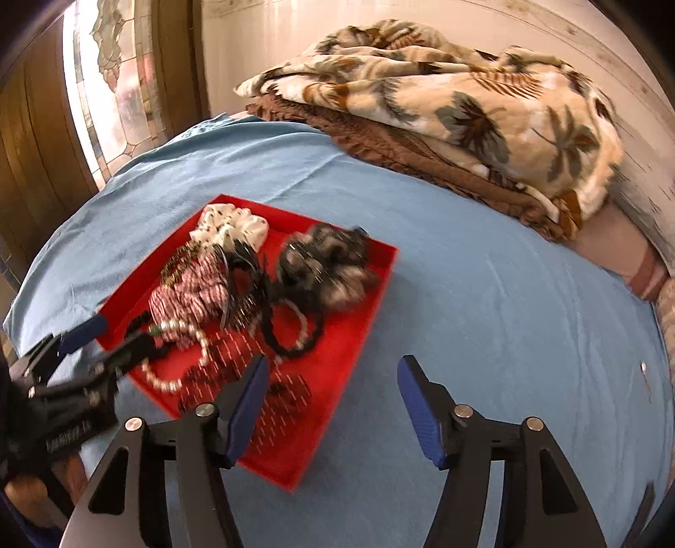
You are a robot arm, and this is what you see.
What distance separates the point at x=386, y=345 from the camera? 9.0 in
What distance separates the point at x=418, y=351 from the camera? 8.9 in
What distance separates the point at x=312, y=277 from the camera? 8.6 in
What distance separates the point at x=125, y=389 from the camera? 6.6 in
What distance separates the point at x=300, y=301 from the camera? 8.7 in
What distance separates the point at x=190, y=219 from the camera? 10.6 in
